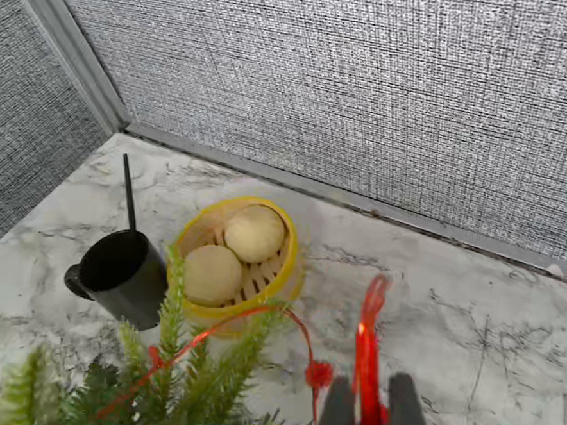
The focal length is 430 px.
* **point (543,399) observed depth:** 44.6 cm
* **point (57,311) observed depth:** 68.4 cm
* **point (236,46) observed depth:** 59.2 cm
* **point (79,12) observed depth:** 74.7 cm
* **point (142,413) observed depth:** 26.1 cm
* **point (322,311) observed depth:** 57.4 cm
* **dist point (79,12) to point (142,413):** 67.9 cm
